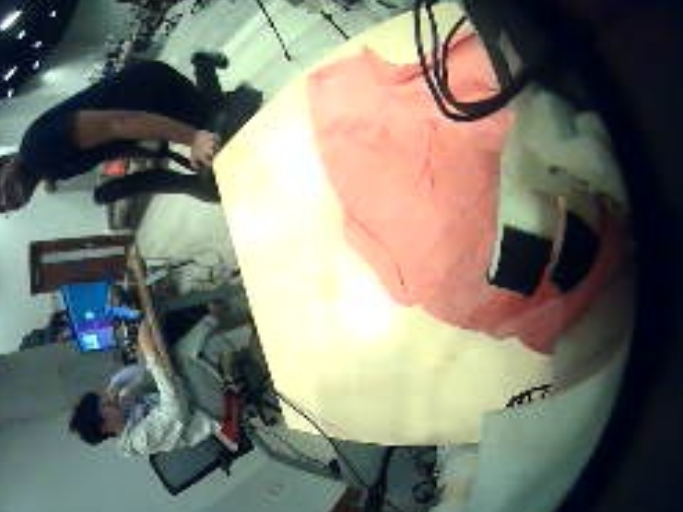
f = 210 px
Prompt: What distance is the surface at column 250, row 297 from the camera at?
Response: 45.4 cm.

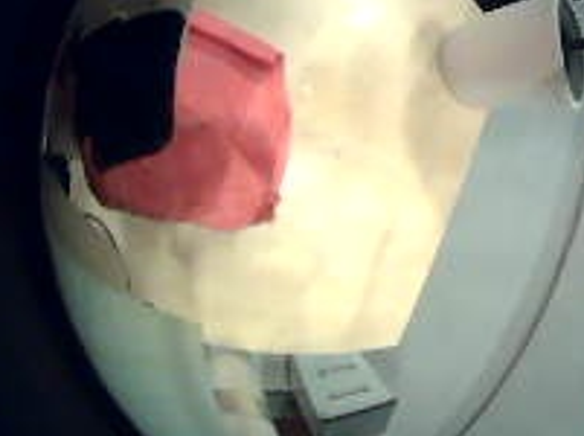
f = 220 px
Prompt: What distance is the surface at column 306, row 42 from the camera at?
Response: 23.8 cm.

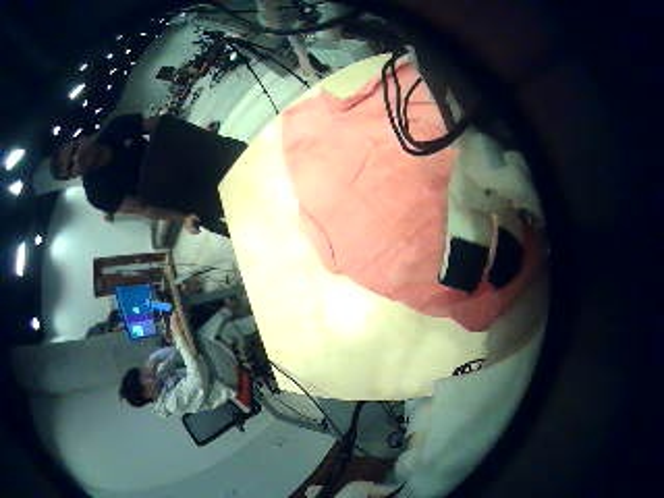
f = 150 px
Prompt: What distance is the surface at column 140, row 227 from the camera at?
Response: 323.4 cm.

